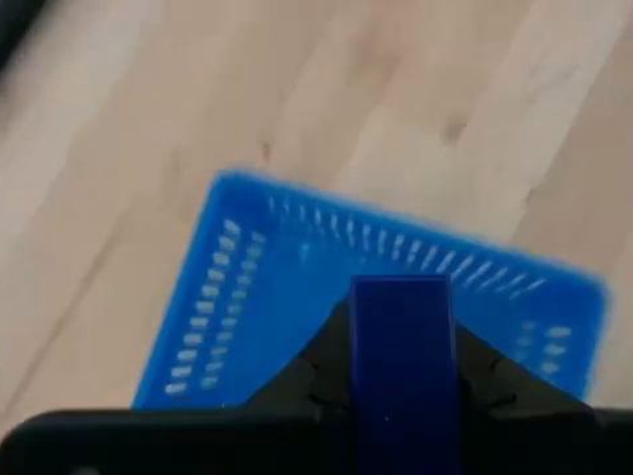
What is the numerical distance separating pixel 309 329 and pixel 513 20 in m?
0.201

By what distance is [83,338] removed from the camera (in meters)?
0.242

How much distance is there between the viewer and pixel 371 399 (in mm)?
65

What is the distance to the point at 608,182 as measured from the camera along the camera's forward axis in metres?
0.208

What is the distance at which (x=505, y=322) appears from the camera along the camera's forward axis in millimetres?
196

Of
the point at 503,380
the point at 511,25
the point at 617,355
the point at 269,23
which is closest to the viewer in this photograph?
the point at 503,380

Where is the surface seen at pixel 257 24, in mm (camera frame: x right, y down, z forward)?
(-34, -125, 253)

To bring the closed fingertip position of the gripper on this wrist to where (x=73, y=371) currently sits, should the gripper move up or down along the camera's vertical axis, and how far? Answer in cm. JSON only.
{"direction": "down", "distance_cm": 5.3}

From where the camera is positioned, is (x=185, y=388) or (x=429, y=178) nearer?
(x=185, y=388)

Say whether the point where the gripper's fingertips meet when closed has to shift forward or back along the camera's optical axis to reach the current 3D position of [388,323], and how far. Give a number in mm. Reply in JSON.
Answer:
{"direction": "back", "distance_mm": 39}

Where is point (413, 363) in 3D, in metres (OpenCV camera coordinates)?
(0.015, 0.020, 0.066)

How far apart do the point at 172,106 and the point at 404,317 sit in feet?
0.747

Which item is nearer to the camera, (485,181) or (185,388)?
(185,388)

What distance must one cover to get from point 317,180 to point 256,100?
59mm

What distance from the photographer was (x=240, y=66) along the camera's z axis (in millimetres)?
251

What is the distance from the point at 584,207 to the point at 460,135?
73 mm

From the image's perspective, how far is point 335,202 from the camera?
0.556 feet

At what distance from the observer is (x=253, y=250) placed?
0.213 metres

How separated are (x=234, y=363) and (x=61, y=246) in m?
0.125

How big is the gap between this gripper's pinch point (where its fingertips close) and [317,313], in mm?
109

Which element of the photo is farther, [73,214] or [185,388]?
[73,214]

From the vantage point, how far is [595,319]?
14.4cm

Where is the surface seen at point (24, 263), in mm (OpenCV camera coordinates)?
(-168, 15, 255)

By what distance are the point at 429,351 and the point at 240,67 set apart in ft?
0.743

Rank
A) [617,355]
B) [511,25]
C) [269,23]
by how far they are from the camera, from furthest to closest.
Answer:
[269,23] > [511,25] > [617,355]

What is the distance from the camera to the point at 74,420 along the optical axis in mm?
37

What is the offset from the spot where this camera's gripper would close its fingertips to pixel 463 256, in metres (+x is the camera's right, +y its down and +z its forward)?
(0.042, -0.013, 0.059)
